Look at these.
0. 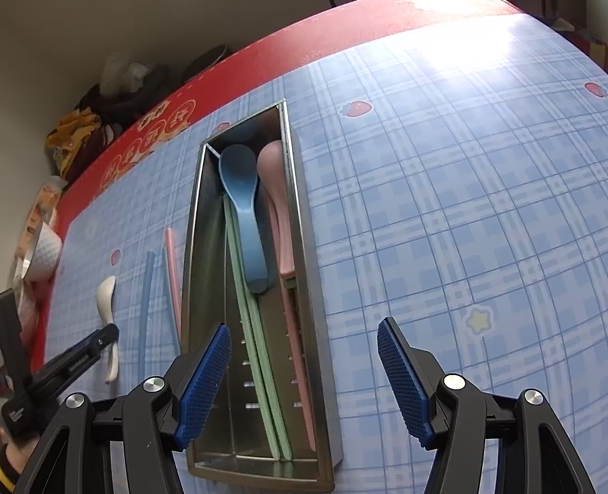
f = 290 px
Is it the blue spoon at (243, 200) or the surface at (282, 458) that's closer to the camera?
The surface at (282, 458), by the look of it.

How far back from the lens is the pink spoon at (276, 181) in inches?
Maybe 8.6in.

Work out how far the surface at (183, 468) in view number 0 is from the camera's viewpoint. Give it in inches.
It's 6.7in away.

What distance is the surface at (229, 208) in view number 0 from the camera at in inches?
Around 9.7in.

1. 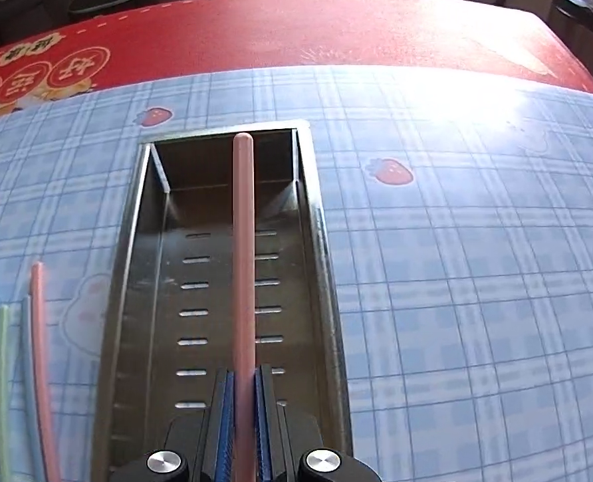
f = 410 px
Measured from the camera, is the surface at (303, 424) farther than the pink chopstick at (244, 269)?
No.

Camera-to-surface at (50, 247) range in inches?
Somewhere near 8.8in.

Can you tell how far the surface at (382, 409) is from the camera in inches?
Roughly 6.8in from the viewpoint.

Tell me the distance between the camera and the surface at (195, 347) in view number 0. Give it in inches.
About 6.8in from the camera.

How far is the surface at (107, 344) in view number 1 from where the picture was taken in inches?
That's 5.8in.

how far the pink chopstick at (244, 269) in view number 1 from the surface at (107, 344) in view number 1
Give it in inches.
My estimate is 2.9in.

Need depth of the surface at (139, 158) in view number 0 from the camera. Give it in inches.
Depth: 17.1in.

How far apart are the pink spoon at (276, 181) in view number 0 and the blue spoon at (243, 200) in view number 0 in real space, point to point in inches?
roughly 1.4in

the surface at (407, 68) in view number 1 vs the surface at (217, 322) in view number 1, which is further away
The surface at (407, 68) in view number 1 is further.

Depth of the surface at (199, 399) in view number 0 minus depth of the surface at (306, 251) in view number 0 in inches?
Something like -3.4in.

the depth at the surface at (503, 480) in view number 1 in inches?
Estimated at 5.9in.

